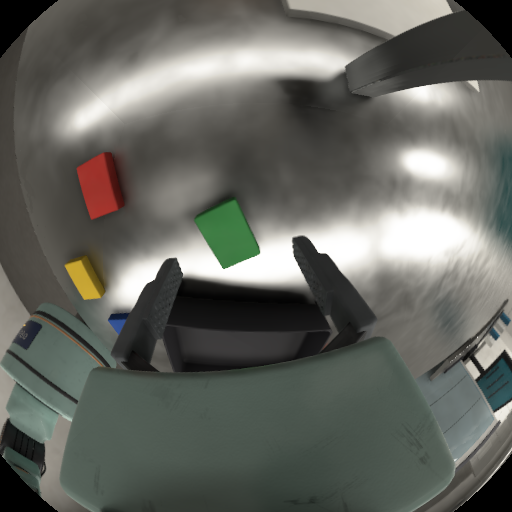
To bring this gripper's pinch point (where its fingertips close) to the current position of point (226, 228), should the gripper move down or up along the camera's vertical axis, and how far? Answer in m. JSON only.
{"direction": "up", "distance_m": 0.023}

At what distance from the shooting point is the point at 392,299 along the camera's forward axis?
0.245m

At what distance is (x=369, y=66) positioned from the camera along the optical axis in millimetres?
76

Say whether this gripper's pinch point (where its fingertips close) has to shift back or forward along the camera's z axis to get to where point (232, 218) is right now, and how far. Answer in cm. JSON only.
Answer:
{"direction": "forward", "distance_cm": 1.8}

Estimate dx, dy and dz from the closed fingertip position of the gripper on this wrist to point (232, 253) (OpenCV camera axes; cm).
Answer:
(-0.6, -0.3, 3.3)

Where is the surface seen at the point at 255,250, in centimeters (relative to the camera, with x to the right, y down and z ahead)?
(0.0, -0.5, 16.8)

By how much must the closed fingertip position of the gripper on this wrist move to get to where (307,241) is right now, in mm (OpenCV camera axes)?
(47, -10, -14)

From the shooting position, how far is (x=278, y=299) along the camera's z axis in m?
0.216

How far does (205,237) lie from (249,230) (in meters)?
0.037

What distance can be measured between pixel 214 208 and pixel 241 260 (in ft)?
0.169

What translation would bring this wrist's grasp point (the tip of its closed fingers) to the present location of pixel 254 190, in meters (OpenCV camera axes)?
(0.013, -0.055, 0.022)

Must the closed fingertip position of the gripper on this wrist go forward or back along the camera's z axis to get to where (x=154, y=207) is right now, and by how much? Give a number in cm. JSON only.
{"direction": "forward", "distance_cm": 1.9}

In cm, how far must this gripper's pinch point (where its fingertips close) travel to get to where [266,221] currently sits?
5.4

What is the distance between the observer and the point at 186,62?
0.311 ft

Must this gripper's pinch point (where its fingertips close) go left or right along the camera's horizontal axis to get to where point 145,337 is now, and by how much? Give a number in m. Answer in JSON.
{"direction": "left", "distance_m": 0.037}

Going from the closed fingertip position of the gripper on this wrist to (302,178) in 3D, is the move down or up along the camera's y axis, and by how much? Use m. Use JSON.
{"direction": "up", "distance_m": 0.067}

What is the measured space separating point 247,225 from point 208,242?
36mm

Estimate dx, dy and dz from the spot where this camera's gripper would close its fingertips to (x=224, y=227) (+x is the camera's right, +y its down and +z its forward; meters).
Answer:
(-0.011, -0.024, 0.021)

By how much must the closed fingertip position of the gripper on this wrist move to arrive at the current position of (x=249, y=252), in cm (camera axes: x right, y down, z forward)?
(0.9, -0.4, 3.4)

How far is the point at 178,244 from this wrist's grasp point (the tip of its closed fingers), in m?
0.071
